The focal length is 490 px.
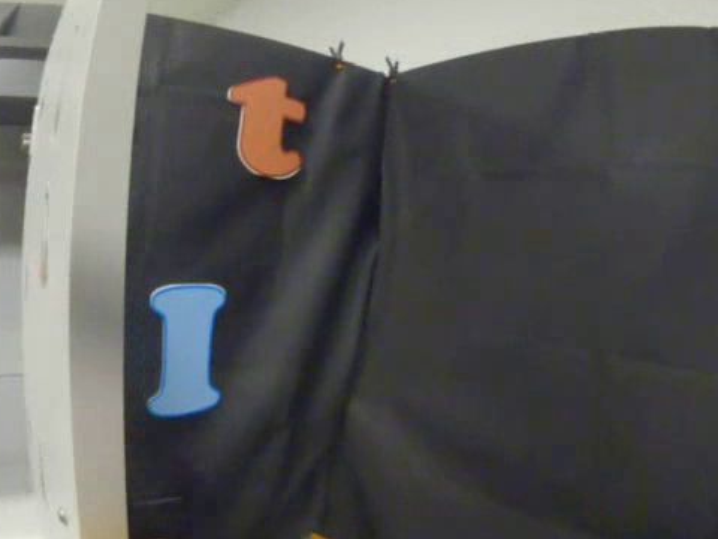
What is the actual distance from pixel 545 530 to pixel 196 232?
82.2 centimetres

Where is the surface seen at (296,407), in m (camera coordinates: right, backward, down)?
(-0.116, -0.918, 0.309)

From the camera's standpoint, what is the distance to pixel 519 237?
83.3cm

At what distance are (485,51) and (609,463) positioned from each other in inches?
35.03

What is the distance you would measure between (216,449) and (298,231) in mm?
495

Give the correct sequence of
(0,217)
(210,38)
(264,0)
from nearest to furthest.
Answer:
(0,217)
(210,38)
(264,0)

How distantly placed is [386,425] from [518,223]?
1.648 ft

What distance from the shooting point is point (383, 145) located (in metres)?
1.085

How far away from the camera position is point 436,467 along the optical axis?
0.839 meters

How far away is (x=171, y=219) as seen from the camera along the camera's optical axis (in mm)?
768

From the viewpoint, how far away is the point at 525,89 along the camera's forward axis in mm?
857

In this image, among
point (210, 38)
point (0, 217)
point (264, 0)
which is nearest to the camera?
point (0, 217)

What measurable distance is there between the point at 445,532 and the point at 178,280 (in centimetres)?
71.0

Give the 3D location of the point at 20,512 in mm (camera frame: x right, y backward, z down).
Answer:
(-396, -413, 328)

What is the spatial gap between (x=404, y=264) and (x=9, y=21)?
0.968m

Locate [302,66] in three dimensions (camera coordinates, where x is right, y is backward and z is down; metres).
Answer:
(-0.089, -0.979, -0.506)

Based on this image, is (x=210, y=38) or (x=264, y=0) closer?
(x=210, y=38)

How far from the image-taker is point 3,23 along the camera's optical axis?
64.7 cm

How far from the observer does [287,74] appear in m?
0.953

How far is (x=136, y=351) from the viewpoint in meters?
0.723

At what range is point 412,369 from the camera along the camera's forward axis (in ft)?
3.050

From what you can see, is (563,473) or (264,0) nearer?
(563,473)
